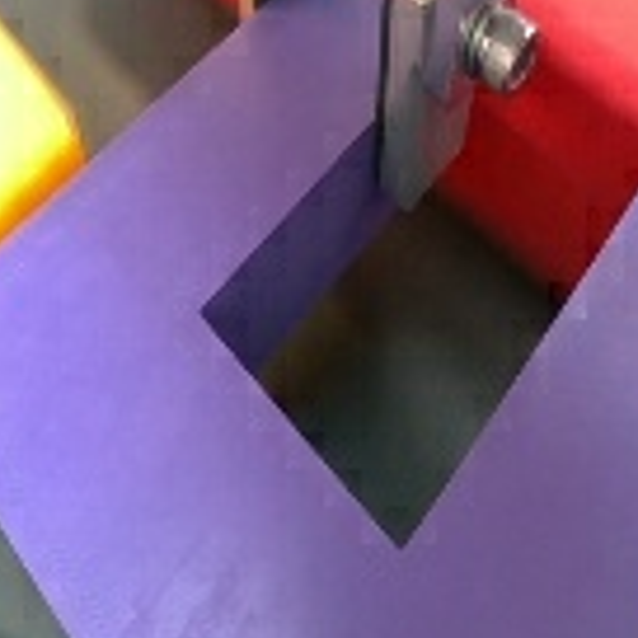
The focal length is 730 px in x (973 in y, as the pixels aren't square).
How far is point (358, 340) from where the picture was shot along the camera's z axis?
17.8 centimetres

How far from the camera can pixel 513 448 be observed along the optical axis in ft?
0.37

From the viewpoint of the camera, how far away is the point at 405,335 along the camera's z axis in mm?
179

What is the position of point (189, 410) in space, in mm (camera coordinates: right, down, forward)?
(-20, 10, 113)

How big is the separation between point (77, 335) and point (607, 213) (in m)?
0.11

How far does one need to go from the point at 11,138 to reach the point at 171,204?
47 millimetres

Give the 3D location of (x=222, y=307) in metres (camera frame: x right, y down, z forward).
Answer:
(-0.017, -0.002, 0.127)

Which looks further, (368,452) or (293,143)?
(368,452)

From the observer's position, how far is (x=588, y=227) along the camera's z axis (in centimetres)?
15.7

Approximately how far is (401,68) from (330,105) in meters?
0.02

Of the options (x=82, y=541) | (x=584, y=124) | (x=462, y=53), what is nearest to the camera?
(x=82, y=541)

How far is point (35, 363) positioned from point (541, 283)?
0.12 meters

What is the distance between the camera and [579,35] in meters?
0.14

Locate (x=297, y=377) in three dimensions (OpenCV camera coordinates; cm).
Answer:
(-0.5, 1.0, 17.4)

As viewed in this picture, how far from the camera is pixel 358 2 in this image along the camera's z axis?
154 mm

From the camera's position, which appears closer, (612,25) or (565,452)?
(565,452)

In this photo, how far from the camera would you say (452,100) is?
0.14m

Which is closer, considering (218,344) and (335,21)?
(218,344)

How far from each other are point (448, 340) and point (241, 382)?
0.08 meters

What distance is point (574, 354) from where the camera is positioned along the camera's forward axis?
120 mm

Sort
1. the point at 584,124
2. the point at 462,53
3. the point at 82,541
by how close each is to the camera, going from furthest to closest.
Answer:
the point at 584,124 → the point at 462,53 → the point at 82,541

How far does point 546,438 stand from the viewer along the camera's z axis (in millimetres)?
114

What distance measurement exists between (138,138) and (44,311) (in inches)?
1.24
